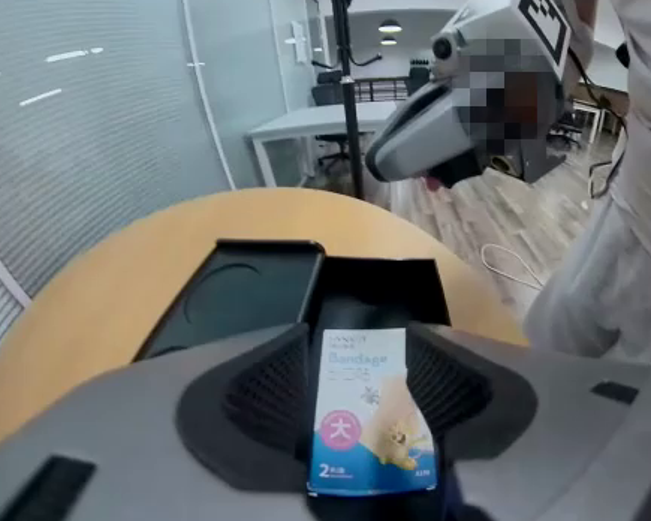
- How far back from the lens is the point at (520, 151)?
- 0.118m
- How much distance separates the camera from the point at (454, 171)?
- 0.162m
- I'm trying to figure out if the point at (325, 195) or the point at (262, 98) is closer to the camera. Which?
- the point at (325, 195)
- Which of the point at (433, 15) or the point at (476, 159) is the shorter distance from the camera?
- the point at (476, 159)
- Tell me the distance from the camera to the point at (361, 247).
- 0.350m
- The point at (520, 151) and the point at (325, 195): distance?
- 0.411m
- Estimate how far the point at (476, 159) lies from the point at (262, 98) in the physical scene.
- 1.861m
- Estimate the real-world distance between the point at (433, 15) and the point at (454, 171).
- 4.696m
